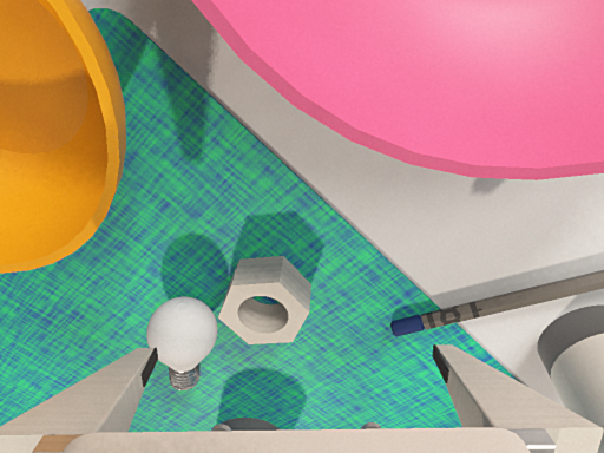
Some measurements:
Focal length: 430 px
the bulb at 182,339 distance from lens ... 0.17 metres
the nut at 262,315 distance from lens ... 0.19 metres
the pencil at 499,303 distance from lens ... 0.18 metres
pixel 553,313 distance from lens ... 0.18 metres
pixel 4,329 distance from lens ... 0.21 metres
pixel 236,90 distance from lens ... 0.14 metres
